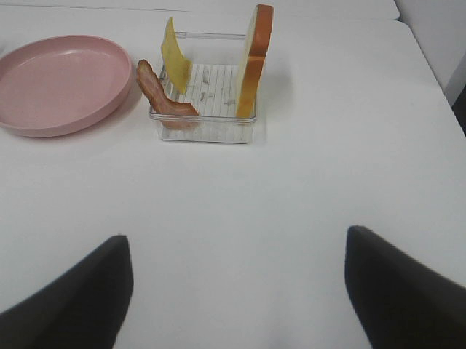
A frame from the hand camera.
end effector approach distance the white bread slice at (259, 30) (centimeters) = 33.1
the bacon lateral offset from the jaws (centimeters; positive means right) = -9.2
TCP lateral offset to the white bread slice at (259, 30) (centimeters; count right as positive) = 3.7
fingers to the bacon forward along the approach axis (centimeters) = 34.2
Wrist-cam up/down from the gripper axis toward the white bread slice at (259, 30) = up
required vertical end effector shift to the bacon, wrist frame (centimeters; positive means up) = 0.3
